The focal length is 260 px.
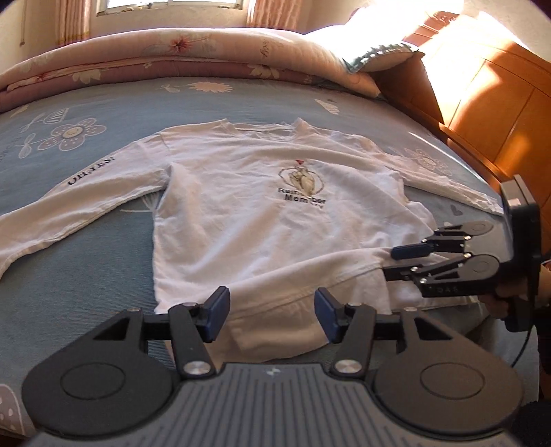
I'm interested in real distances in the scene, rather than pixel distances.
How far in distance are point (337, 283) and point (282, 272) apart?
0.176ft

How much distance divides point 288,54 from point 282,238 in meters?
0.901

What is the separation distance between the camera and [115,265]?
0.240 m

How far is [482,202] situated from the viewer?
20.26 inches

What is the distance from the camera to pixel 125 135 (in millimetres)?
432

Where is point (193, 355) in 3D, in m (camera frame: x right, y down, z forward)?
(-0.023, 0.035, 0.066)

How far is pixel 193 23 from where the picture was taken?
1.701 meters

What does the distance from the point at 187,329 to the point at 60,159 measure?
1.606 ft

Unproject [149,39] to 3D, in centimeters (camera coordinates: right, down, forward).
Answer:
(-45.1, -71.0, 66.4)

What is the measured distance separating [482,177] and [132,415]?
1082mm

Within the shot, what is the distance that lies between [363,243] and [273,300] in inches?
7.12

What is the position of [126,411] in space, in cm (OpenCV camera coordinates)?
(-3.3, 4.1, 4.1)

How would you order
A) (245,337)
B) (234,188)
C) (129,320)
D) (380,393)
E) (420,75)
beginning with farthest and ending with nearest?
(420,75), (234,188), (245,337), (129,320), (380,393)

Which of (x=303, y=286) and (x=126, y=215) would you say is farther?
(x=126, y=215)

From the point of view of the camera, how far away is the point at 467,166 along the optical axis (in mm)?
731

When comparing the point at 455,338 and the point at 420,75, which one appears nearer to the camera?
the point at 455,338

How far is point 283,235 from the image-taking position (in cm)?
31.8

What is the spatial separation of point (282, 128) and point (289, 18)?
2.133 metres

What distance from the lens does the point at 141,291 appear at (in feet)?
0.751

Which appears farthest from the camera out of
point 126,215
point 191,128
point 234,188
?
point 191,128

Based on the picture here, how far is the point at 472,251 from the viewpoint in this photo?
0.214m

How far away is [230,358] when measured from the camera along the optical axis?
0.182 m

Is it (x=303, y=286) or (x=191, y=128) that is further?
(x=191, y=128)
